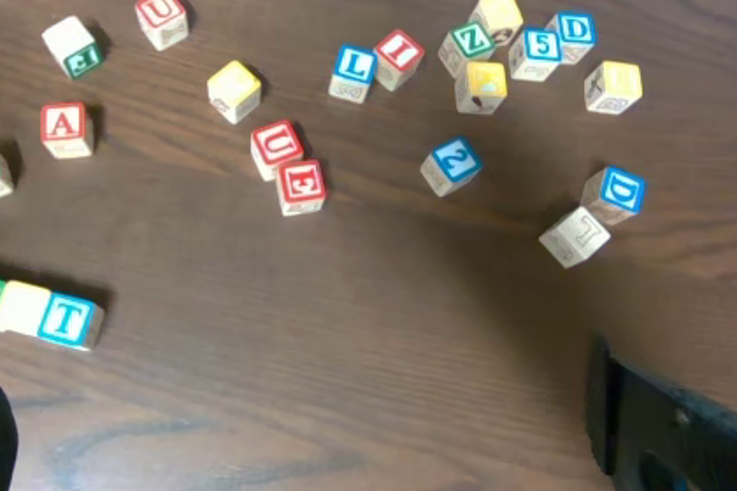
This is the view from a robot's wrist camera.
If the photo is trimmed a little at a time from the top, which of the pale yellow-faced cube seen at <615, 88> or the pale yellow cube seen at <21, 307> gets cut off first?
The pale yellow-faced cube
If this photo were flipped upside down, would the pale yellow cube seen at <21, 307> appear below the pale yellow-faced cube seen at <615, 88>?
No
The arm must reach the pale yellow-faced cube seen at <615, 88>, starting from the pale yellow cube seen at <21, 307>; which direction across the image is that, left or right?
Right
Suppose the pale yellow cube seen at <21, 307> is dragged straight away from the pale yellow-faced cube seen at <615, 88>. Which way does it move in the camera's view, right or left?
Left
